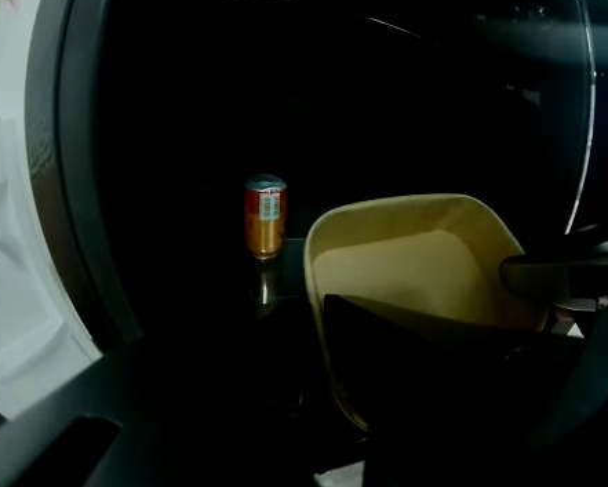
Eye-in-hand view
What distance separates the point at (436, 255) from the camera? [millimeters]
About 153 mm from the camera.

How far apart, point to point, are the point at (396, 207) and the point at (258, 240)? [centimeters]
They're about 20.3 cm apart.

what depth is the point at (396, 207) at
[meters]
It's about 0.139 m away.

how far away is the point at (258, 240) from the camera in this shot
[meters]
Maybe 0.293 m.

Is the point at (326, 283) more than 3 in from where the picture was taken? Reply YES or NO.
YES

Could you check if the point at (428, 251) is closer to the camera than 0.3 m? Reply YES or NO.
YES

